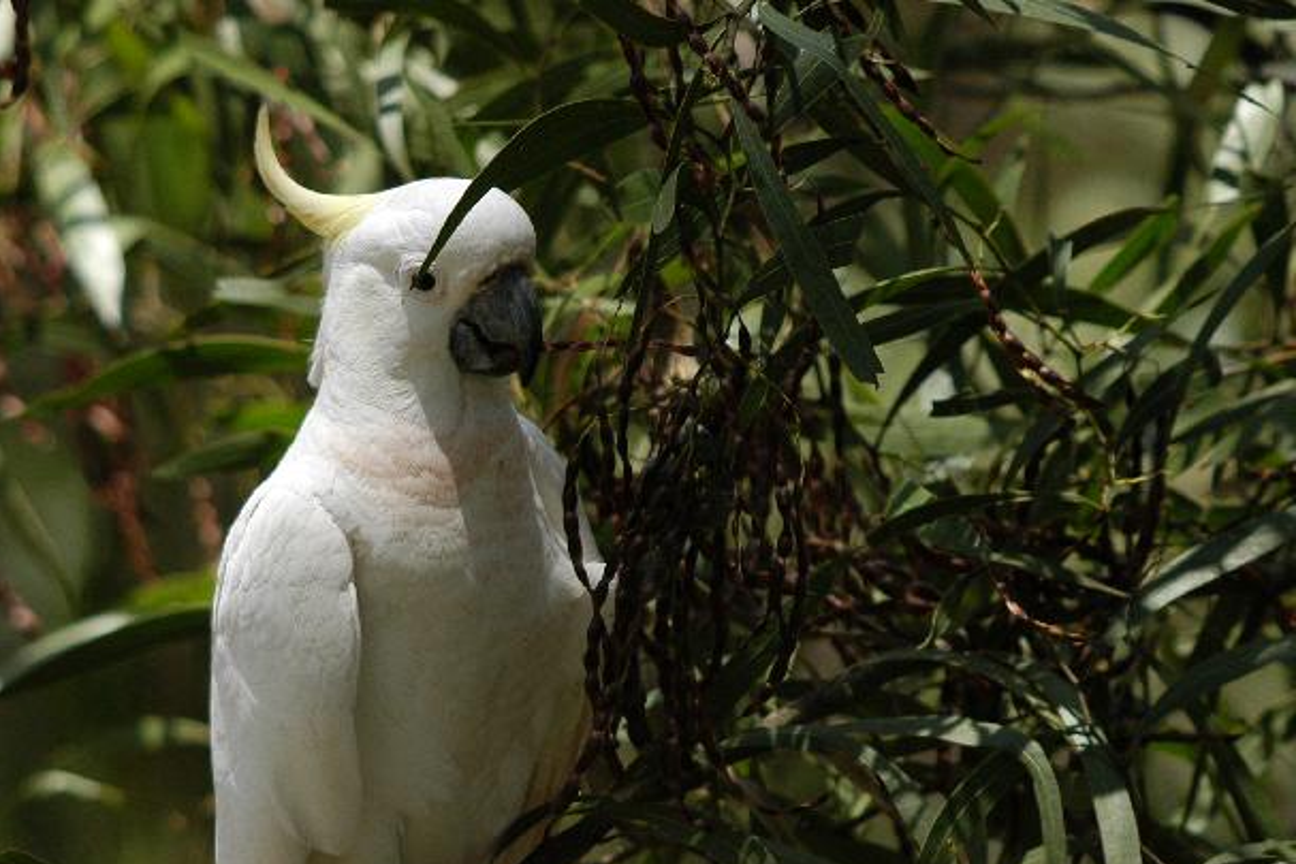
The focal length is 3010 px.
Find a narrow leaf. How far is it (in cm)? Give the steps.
Position in the image: (805, 254)
Edges: (733, 103), (870, 382)
Size in pixels = √((870 - 733)² + (382 - 103)²) = 311 px
Physical size ≈ 11.4 cm
Depth = focal length × physical size / size in pixels = 3010 × 11.4 / 311 = 110.3 cm
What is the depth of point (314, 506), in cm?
136.3
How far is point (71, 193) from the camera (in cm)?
178.6
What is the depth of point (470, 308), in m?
1.352
